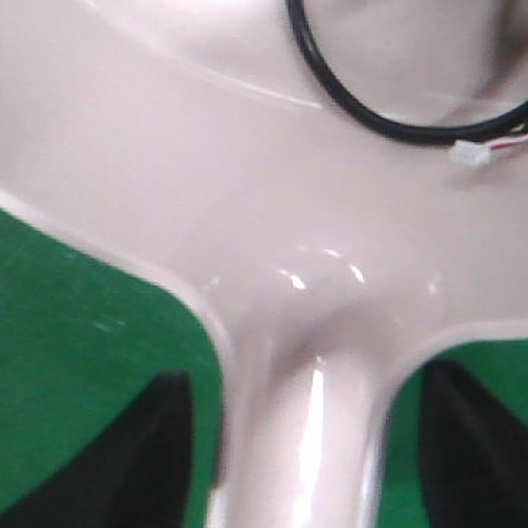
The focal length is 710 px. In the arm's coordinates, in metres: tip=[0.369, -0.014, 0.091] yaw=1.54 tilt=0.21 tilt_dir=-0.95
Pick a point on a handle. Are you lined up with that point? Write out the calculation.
Handle: at (297, 485)
Spot straight below the gripper: (304, 414)
Gap right in the image ≈ 0.000 m
Gap up in the image ≈ -0.009 m
Image right, in the arm's axes = (cos(yaw), sin(yaw)) = (cos(1.54), sin(1.54)) = (0.031, 1.000)
Image up, in the arm's axes = (-sin(yaw), cos(yaw)) = (-1.000, 0.031)
Move = gap right × image right + gap up × image up = 0.000 × (0.031, 1.000) + (-0.009) × (-1.000, 0.031) = (0.009, 0.000) m
Target = tip + move = (0.369, -0.014) + (0.009, 0.000) = (0.378, -0.014) m
Distance to move = √(0.009² + 0.000²) = 0.009 m
Lined up (within 0.02 m)? 0.009 < 0.02, so yes
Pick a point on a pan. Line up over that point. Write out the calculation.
Pan: at (154, 139)
Spot straight below the gripper: (304, 414)
Gap right in the image ≈ -0.034 m
Gap up in the image ≈ 0.035 m
Image right, in the arm's axes = (cos(yaw), sin(yaw)) = (cos(1.54), sin(1.54)) = (0.031, 1.000)
Image up, in the arm's axes = (-sin(yaw), cos(yaw)) = (-1.000, 0.031)
Move = gap right × image right + gap up × image up = -0.034 × (0.031, 1.000) + 0.035 × (-1.000, 0.031) = (-0.036, -0.033) m
Target = tip + move = (0.369, -0.014) + (-0.036, -0.033) = (0.333, -0.047) m
Distance to move = √((-0.036)² + (-0.033)²) = 0.049 m
Lined up to begin with (within 0.02 m)? 0.049 ≥ 0.02, so no
